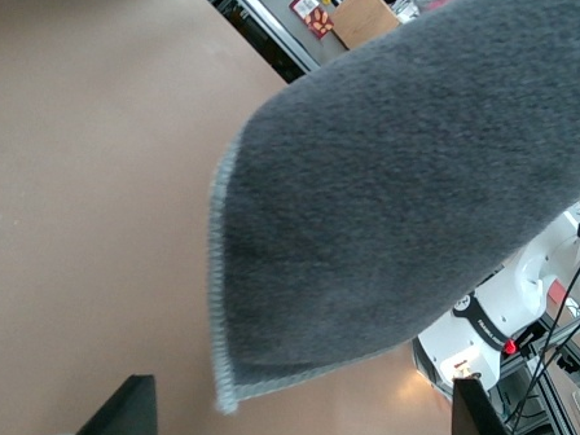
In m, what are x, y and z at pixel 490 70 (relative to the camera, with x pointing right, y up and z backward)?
(0.064, 0.047, -0.154)

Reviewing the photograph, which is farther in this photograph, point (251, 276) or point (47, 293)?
point (47, 293)

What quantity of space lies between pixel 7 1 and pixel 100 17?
195 millimetres

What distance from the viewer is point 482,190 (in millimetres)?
171

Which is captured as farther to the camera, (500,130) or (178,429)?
(178,429)

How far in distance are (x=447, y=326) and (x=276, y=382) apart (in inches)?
34.17

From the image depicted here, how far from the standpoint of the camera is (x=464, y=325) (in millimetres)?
1004

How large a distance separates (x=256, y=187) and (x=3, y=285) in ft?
1.154

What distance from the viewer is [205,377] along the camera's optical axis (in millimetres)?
537

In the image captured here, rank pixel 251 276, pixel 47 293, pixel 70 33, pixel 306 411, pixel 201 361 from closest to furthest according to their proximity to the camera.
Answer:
pixel 251 276
pixel 47 293
pixel 201 361
pixel 306 411
pixel 70 33

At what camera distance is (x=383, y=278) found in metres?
0.192

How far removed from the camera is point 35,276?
46.8cm

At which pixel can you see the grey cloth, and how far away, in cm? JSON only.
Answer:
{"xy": [464, 154], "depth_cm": 16.4}

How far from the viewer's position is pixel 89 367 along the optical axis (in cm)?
45.0

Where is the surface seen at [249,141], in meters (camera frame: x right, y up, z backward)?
(-0.014, 0.027, -0.179)

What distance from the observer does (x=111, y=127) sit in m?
0.702

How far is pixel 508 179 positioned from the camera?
0.169m

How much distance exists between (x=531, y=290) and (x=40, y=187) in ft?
2.815
